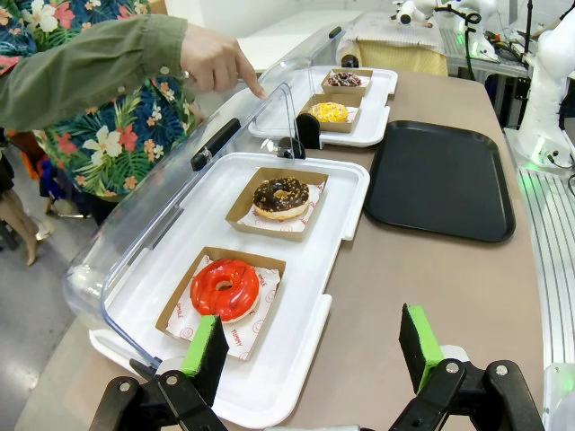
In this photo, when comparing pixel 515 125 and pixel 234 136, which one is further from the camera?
pixel 515 125

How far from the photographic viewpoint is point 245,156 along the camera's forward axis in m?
0.646

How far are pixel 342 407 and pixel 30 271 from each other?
248.9 centimetres

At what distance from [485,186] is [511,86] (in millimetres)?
1758

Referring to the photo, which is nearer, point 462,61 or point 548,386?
point 548,386

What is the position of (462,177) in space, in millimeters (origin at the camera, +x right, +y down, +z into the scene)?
(319, -104, 553)

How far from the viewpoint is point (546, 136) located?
71.8 centimetres

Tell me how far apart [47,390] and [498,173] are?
6.552 feet

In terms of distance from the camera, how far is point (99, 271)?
262 millimetres

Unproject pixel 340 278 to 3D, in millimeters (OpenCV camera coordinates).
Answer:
(63, 64, 440)

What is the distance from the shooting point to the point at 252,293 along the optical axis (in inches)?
15.80

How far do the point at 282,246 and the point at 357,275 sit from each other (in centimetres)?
12.1

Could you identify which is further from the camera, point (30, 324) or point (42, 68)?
point (30, 324)

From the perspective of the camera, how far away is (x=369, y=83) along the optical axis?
2.798 feet

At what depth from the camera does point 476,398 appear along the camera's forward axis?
87mm

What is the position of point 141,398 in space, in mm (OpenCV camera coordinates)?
(-58, 64, 104)

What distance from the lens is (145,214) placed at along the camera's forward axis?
11.68 inches

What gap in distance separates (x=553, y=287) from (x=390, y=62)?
1668 millimetres

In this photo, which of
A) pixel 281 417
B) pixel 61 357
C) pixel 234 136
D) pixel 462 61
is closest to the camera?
pixel 281 417

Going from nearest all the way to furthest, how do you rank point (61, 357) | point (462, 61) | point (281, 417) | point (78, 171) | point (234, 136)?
1. point (281, 417)
2. point (234, 136)
3. point (78, 171)
4. point (61, 357)
5. point (462, 61)

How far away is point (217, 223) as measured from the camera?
538mm

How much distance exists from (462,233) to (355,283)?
0.639ft

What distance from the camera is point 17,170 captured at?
2.999 meters
